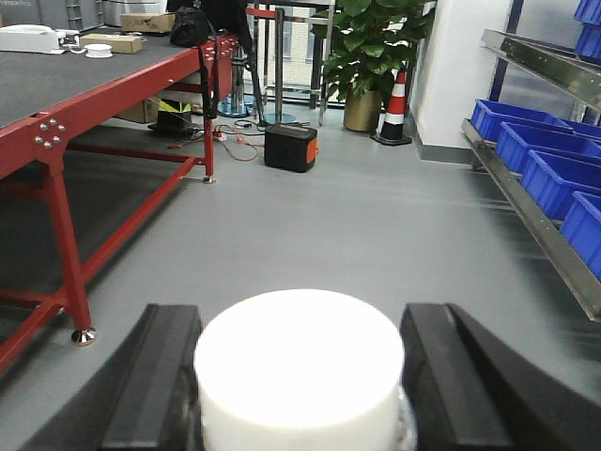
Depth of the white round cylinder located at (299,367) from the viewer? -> It's 0.094 m away.
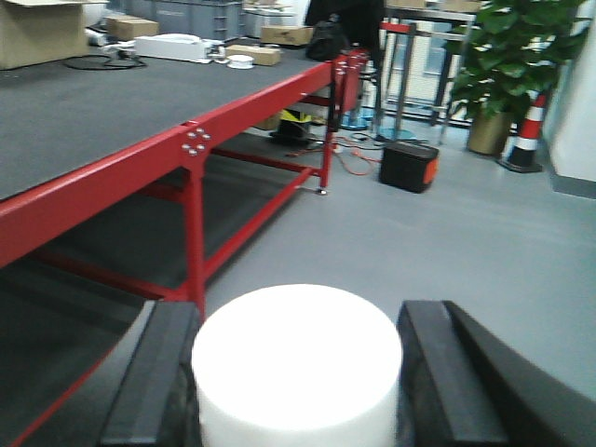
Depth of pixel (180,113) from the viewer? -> It's 1.383 m away.
